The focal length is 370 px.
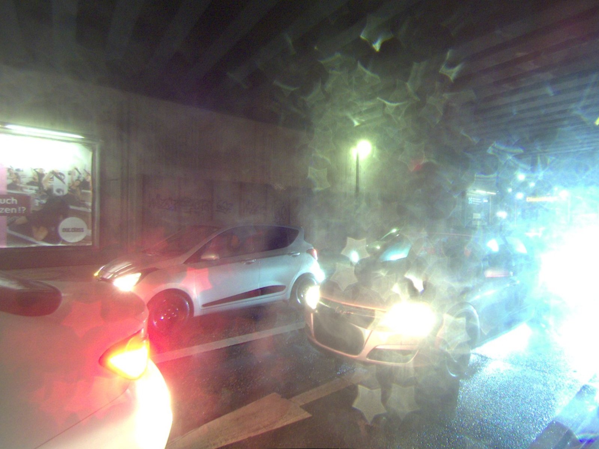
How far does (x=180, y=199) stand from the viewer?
11.3 m

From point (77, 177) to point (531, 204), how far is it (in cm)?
1957

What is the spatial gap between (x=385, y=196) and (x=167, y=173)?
10.5 m

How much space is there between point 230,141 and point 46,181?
17.2ft

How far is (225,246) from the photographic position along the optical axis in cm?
561

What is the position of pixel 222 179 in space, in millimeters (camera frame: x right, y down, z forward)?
(-2504, -1437, 12305)

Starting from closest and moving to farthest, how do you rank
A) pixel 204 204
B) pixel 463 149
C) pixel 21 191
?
1. pixel 21 191
2. pixel 204 204
3. pixel 463 149

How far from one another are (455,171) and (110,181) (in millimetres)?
19144

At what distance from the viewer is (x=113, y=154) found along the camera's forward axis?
1019cm

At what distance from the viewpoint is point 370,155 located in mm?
17155

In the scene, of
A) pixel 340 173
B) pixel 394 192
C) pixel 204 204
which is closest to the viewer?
pixel 204 204

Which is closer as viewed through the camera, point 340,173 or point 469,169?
point 340,173

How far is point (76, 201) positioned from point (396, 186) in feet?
45.3

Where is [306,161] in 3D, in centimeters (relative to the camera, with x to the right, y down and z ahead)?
(29, -240, 1461)

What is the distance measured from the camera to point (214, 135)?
12.1 metres

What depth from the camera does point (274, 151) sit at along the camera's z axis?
1360 cm

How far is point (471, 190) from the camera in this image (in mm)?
23510

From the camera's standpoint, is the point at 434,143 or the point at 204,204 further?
the point at 434,143

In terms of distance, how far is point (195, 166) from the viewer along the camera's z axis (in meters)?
11.6

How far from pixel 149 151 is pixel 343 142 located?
26.7 ft

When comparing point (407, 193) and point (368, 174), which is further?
point (407, 193)

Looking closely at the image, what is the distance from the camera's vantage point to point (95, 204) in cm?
981

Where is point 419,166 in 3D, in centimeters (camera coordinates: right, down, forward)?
(646, -302, 1978)
